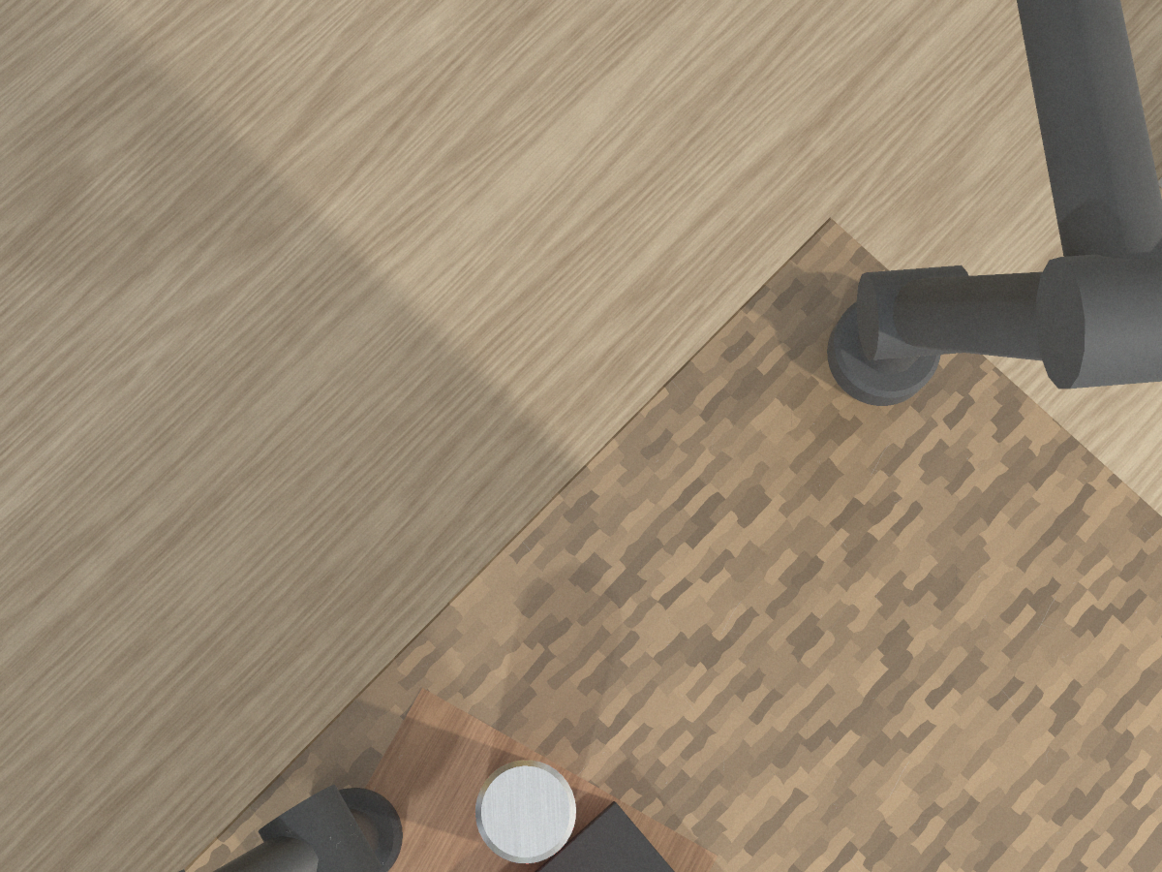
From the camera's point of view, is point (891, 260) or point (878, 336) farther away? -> point (891, 260)
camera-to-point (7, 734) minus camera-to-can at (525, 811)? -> 0.91 meters
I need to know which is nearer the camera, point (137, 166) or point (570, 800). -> point (570, 800)
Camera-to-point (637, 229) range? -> 2.09 meters
